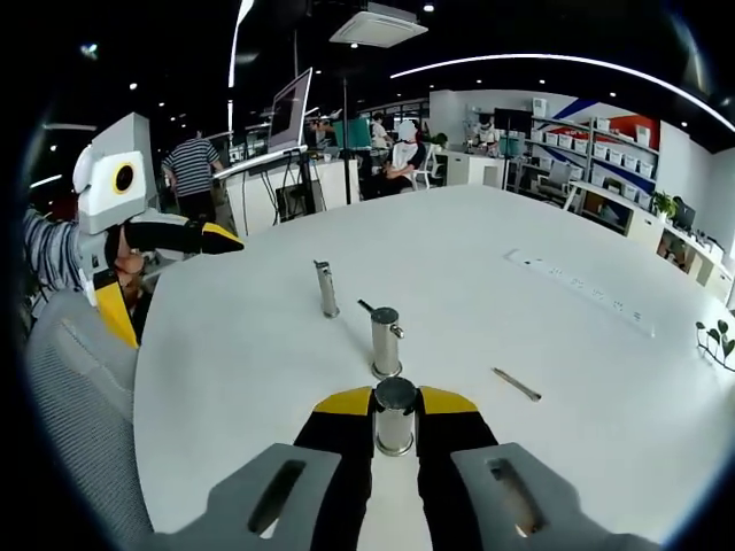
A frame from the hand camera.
Looking at the spot at column 554, row 113 and the spot at column 295, row 125, the one further back is the spot at column 554, row 113.
The picture puts the spot at column 341, row 176 at a depth of 1930 millimeters.
The spot at column 509, row 411 is at a depth of 157 millimeters.
The camera is separated from the spot at column 508, row 326 by 241 millimeters.
Relative to the camera, the spot at column 284, row 424 sits at a depth of 155 millimeters.
